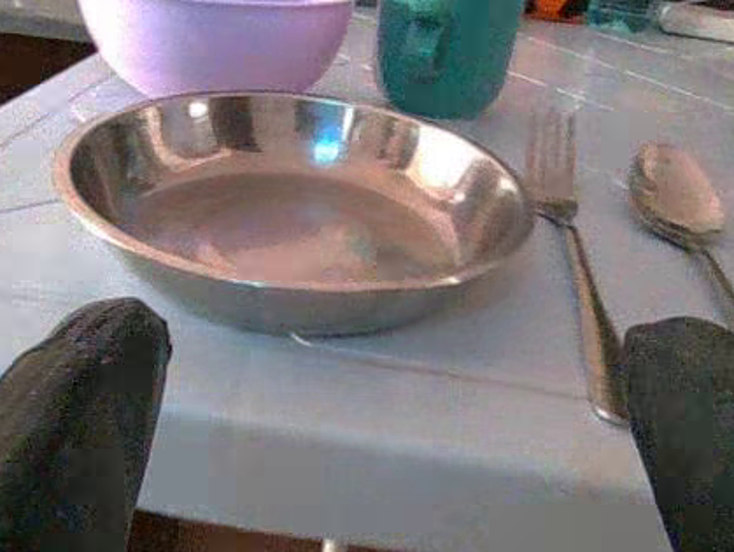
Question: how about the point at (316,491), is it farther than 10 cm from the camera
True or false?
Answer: true

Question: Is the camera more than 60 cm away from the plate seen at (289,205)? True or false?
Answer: false

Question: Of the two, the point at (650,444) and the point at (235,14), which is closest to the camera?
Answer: the point at (650,444)

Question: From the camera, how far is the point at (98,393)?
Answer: 7.3 cm

